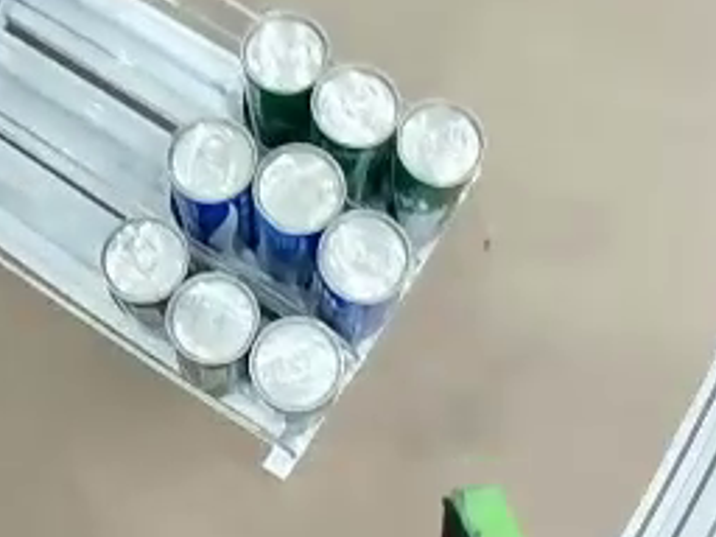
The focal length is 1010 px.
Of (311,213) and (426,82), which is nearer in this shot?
(311,213)

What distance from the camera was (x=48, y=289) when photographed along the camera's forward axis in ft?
2.201

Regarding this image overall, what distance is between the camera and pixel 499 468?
0.676 meters

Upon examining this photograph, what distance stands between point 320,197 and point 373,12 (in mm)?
242

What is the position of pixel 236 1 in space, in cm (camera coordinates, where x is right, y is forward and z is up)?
(-8.8, 73.1, 20.0)

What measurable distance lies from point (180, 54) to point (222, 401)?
25.4 centimetres

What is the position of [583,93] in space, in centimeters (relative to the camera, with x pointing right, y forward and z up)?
(17.3, 74.4, 12.9)

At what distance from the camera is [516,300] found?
703mm

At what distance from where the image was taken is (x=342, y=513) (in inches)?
25.96

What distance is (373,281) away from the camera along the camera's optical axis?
550mm

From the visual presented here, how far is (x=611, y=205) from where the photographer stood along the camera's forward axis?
72.6 centimetres

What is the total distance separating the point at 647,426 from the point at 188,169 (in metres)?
0.371

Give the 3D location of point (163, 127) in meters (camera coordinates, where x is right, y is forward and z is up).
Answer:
(-0.137, 0.701, 0.101)

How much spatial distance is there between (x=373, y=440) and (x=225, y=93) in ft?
0.874

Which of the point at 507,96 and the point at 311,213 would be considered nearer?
the point at 311,213

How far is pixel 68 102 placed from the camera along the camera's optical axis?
0.698 m

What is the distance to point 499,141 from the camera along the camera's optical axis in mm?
728

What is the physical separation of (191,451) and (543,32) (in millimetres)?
405

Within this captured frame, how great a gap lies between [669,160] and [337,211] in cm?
31.2

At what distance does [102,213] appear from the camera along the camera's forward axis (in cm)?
68.2
